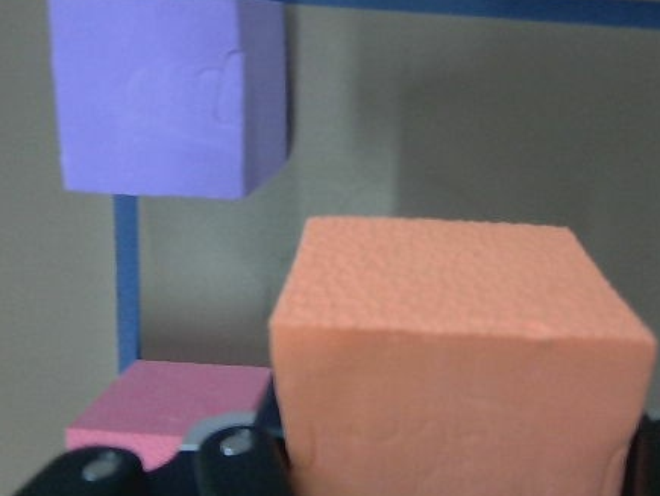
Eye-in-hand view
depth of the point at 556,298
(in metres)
0.111

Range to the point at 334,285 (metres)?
0.116

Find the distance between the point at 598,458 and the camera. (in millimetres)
102

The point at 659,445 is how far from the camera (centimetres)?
10.3

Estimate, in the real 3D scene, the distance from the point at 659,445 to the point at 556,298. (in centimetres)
2.6

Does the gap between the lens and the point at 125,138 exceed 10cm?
Yes.

